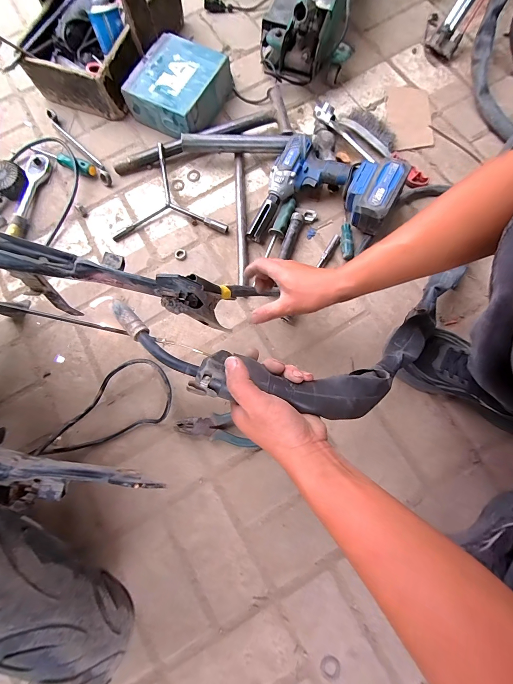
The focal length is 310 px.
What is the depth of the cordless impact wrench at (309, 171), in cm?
58.1
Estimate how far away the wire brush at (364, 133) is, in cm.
65.1
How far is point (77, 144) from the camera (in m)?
0.670
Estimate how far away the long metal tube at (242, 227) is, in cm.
62.2
